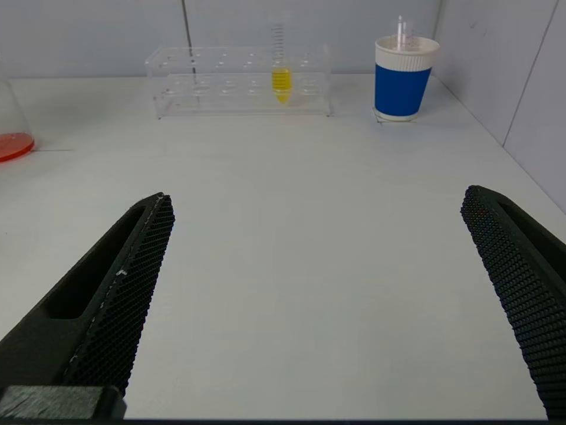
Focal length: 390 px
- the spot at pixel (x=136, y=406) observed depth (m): 0.212
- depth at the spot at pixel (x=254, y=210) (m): 0.355
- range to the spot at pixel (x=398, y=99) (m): 0.481
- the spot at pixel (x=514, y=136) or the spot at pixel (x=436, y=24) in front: spot at pixel (x=514, y=136)
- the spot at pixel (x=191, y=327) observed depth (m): 0.254
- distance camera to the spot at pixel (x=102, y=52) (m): 0.648
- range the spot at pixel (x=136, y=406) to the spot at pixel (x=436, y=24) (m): 0.672
